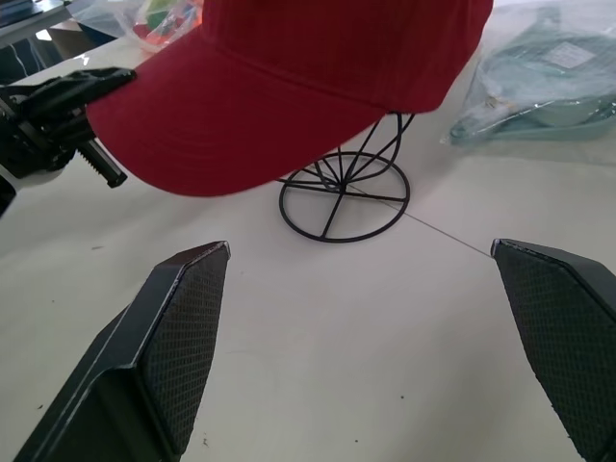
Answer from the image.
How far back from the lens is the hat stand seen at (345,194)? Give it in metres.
0.369 metres
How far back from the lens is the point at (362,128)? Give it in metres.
0.195 metres
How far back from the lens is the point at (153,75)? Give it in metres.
0.214 metres
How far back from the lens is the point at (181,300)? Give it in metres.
0.070 metres
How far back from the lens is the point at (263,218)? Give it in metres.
0.367 metres
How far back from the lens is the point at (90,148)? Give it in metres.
0.267 metres
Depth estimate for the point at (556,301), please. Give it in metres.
0.075 metres
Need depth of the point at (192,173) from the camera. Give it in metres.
0.192 metres
